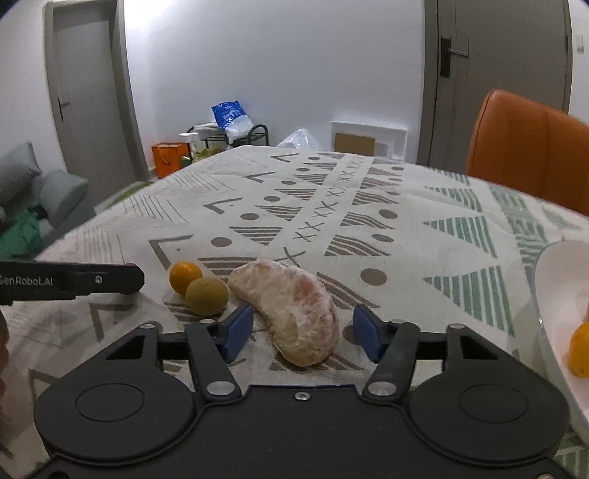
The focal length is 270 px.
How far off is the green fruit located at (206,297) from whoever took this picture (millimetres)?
About 165 mm.
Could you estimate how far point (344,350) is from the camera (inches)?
About 6 in.
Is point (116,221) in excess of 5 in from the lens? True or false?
True.
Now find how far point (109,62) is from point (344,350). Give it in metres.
About 2.87 m.
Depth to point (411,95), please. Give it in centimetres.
About 128 cm.
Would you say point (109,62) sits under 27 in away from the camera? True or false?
False.
